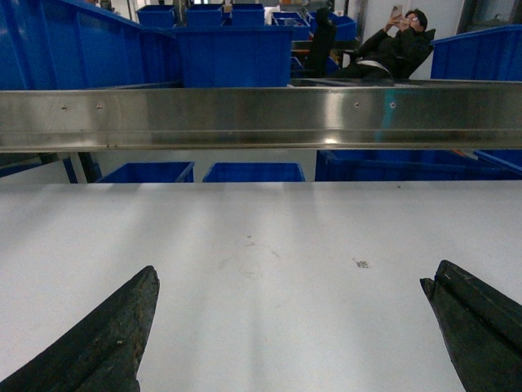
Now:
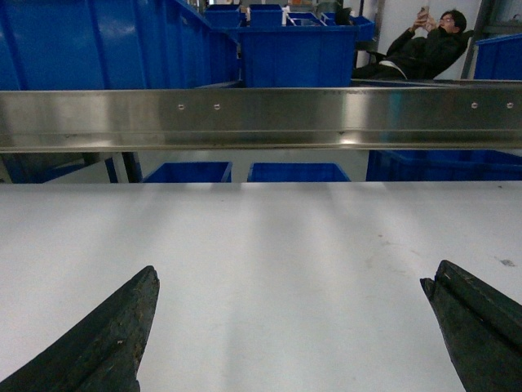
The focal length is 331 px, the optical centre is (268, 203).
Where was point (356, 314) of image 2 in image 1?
[181, 314]
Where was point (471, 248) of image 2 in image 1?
[335, 249]
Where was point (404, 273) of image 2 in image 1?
[254, 273]
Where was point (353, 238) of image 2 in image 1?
[222, 239]
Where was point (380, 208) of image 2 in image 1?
[267, 208]
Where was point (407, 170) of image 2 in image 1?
[339, 170]
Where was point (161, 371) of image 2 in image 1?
out of view
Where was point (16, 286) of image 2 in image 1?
out of view
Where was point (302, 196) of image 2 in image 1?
[196, 196]
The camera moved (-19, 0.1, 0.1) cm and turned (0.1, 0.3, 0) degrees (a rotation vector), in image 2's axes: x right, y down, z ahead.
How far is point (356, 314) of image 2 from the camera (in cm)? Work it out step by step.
Same point in image 1: (181, 314)
Lens distortion: small
Corrected for the turn = (181, 314) rotated by (-0.1, -0.3, 0) degrees = (179, 315)
Disparity in x = 179 − 356 = -177 px
Pixels from centre = 179 − 268 = -89 px
Depth = (focal length × move right − pixels from centre × move ahead) / disparity = (331 × (-19) − (-89) × 0.1) / (-177) = (-6289 − (-8.9)) / (-177) = -6280.1 / (-177) = 35.5 cm
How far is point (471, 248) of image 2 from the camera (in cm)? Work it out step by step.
Same point in image 1: (335, 249)
Lens distortion: small
Corrected for the turn = (335, 249) rotated by (-0.1, -0.3, 0) degrees = (333, 250)
Disparity in x = 333 − 471 = -138 px
Pixels from centre = 333 − 268 = 65 px
Depth = (focal length × move right − pixels from centre × move ahead) / disparity = (331 × (-19) − 65 × 0.1) / (-138) = (-6289 − 6.5) / (-138) = -6295.5 / (-138) = 45.6 cm
